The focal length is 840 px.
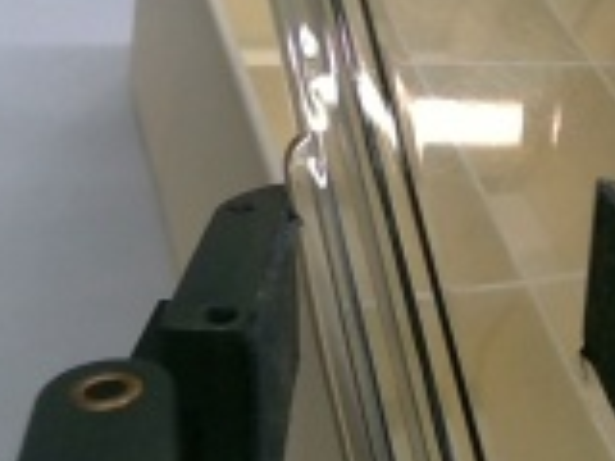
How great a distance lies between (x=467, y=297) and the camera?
0.549 feet

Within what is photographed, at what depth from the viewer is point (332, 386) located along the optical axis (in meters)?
0.093

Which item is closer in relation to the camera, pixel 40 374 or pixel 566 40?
pixel 40 374

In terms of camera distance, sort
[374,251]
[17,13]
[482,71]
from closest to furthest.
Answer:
[374,251]
[482,71]
[17,13]

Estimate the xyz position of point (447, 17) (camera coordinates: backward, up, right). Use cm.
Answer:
(-26.5, 6.9, 4.6)

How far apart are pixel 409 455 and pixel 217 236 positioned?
35mm

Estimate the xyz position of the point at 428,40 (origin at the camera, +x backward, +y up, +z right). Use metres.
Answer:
(-0.266, 0.062, 0.039)

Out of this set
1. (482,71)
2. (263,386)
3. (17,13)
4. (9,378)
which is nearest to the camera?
(263,386)

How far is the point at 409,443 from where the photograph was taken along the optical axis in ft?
0.327

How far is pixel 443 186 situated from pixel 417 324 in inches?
3.63

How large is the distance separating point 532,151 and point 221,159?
114 millimetres

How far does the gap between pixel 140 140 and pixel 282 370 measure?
154mm

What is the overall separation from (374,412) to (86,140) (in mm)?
150

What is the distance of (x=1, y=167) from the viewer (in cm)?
21.1

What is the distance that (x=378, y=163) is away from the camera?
0.101 m

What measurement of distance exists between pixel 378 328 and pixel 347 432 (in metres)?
0.012

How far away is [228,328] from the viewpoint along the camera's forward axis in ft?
0.238

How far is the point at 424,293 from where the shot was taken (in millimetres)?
102

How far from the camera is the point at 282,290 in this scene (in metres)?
0.087

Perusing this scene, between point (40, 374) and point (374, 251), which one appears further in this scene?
point (40, 374)

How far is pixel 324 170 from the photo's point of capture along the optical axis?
0.093 meters

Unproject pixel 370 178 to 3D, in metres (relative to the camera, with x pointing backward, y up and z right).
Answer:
(-0.101, 0.006, 0.008)

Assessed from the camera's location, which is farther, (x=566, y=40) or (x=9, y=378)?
(x=566, y=40)
